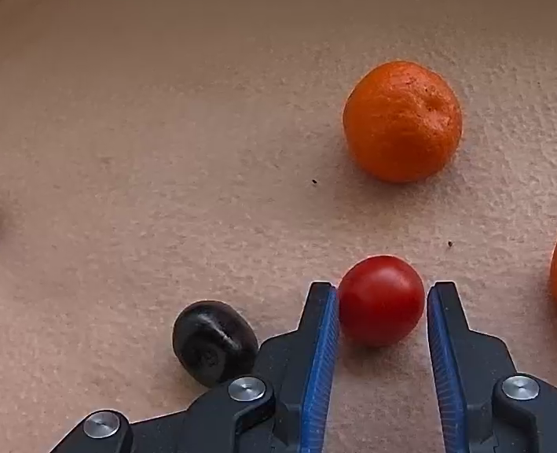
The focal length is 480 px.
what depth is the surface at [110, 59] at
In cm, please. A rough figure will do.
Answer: Its depth is about 21 cm.
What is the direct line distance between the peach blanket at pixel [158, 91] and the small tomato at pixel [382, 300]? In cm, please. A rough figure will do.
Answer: It comes to 13 cm.
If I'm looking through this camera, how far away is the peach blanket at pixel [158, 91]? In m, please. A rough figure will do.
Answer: That's 0.20 m.
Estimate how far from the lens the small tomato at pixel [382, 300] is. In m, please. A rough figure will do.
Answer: About 0.12 m from the camera.
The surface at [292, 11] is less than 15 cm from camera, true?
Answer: No.
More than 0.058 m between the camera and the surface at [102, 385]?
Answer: Yes.
